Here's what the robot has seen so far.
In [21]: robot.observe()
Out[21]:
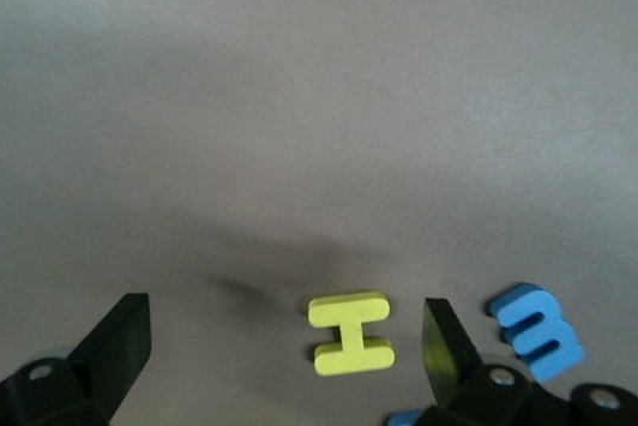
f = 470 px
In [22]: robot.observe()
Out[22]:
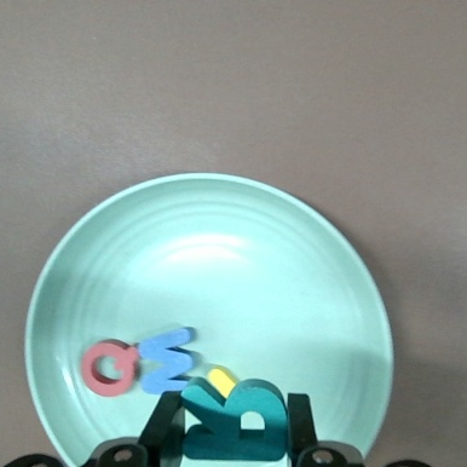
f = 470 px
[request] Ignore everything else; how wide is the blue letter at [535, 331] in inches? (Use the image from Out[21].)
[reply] Probably around 0.9 in.
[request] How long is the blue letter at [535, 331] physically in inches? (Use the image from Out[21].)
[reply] I'd guess 1.5 in.
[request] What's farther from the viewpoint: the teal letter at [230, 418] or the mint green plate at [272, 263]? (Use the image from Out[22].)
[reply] Looks like the mint green plate.
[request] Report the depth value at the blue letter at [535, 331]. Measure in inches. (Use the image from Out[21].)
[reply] Around 7.2 in.
